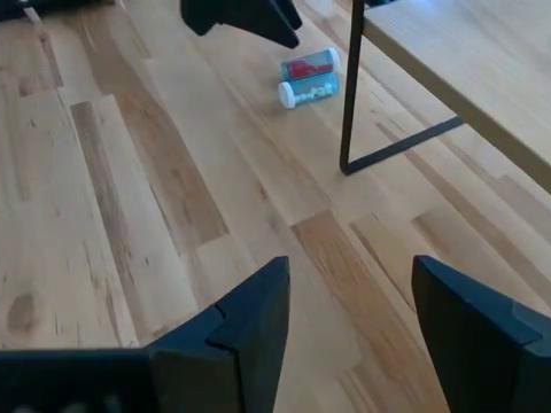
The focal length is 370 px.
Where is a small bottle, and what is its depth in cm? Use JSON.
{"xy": [316, 87], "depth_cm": 40.4}
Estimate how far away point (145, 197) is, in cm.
32.2
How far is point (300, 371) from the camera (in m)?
0.243
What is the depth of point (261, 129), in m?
0.378
